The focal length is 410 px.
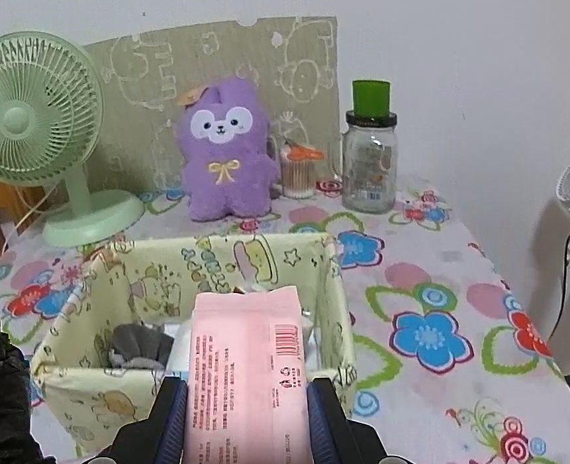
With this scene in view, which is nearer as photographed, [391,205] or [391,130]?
[391,130]

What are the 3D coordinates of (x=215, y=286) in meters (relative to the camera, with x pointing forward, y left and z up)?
(0.339, 0.059, -0.046)

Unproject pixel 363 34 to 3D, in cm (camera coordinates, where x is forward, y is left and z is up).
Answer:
(59.6, -13.1, 31.9)

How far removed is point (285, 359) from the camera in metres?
0.122

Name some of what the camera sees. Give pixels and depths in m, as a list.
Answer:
- table (482,430): 0.256 m
- fabric box (91,390): 0.197 m
- pink packet (247,404): 0.111 m

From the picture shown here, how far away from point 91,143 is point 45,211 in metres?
0.297

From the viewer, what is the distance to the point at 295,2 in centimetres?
57.1

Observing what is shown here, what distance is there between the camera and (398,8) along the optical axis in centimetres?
57.4

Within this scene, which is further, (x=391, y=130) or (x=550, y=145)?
(x=550, y=145)

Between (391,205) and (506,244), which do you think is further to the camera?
(506,244)

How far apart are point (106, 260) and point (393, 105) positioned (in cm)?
52.7

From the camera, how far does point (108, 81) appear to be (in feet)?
2.002

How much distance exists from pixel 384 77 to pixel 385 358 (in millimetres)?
476

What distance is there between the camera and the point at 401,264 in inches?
18.10

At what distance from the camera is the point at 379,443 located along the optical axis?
0.083 metres

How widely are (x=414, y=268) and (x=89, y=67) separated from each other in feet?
1.489

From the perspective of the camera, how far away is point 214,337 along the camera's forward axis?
12.9cm

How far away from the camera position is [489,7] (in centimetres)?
56.3
